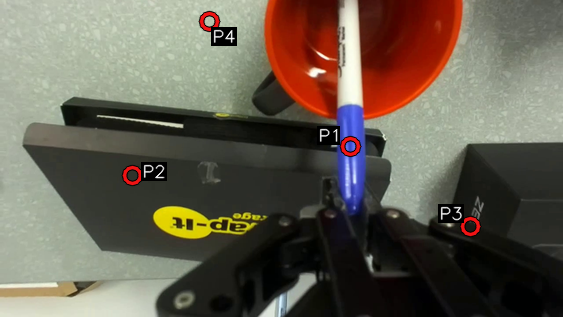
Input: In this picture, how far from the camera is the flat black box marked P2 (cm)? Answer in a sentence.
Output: The distance from the camera to the flat black box marked P2 comes out to 23.9 cm.
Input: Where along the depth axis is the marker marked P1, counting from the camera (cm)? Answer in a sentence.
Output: The camera is separated from the marker marked P1 by 15.4 cm.
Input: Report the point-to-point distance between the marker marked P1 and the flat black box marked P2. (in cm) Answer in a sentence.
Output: distance from the marker marked P1 to the flat black box marked P2 is roughly 16.8 cm
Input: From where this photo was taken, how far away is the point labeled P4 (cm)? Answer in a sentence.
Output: From where the picture was taken, the point labeled P4 is about 23.3 cm away.
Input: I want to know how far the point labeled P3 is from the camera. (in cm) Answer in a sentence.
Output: The z-distance from the camera to the point labeled P3 is 11.7 cm.
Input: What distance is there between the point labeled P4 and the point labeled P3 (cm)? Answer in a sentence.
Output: The distance of the point labeled P4 from the point labeled P3 is about 20.9 cm.
